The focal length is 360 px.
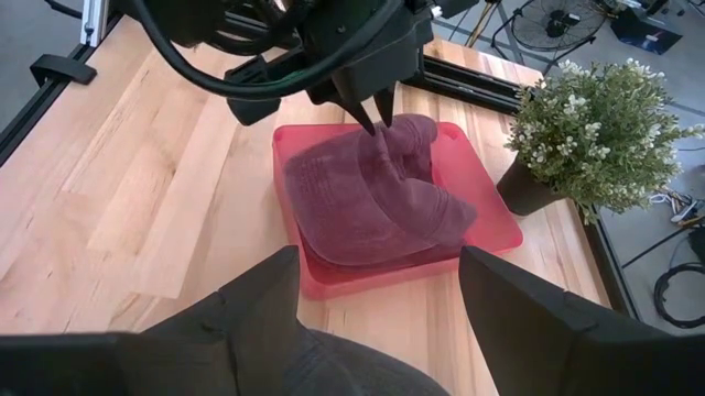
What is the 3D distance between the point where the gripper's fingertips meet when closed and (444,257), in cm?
28.9

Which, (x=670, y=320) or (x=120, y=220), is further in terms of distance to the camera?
(x=670, y=320)

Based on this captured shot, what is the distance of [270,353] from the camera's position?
77 millimetres

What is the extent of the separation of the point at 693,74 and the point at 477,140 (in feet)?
15.304

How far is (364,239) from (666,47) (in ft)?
16.598

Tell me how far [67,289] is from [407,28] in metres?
0.345

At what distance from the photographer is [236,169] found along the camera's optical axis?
422 mm

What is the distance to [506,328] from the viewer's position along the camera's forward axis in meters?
0.080

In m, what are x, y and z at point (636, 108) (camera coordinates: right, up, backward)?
(0.293, 0.095, -0.360)

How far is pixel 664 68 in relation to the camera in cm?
350.0

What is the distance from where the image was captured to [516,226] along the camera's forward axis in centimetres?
40.8

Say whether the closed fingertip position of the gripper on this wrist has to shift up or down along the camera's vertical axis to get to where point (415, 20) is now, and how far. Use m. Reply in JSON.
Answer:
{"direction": "up", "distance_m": 0.111}

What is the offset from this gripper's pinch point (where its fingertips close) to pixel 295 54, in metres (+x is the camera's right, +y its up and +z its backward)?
(-0.046, 0.116, -0.126)

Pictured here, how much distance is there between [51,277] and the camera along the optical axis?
30.9 centimetres

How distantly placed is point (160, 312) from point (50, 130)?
243 mm

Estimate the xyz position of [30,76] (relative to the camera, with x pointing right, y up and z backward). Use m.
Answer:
(-0.375, 0.147, -0.414)

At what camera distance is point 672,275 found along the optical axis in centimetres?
174.6

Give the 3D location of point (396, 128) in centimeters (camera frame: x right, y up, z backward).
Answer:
(4.8, 7.7, -37.3)

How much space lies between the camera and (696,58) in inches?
153.18

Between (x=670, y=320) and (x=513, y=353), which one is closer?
(x=513, y=353)

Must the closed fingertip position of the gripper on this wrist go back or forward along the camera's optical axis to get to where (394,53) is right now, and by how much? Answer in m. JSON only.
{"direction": "forward", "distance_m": 0.078}

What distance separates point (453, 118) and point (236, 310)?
0.591m

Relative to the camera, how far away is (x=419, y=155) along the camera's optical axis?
0.397 meters

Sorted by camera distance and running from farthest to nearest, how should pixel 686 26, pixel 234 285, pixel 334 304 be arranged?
1. pixel 686 26
2. pixel 334 304
3. pixel 234 285

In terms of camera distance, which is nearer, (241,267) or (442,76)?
(241,267)

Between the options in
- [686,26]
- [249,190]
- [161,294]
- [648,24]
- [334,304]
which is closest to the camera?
[161,294]

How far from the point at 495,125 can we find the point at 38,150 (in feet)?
2.094
